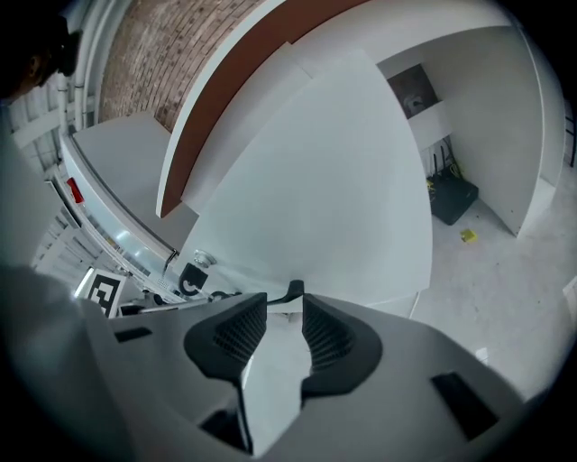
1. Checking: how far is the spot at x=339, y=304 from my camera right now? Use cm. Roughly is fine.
approx. 9 cm
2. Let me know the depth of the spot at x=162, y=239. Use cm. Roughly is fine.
approx. 39 cm
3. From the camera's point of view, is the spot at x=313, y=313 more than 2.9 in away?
yep
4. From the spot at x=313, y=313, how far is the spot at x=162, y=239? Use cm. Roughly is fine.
approx. 55 cm
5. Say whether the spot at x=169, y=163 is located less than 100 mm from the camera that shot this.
nope
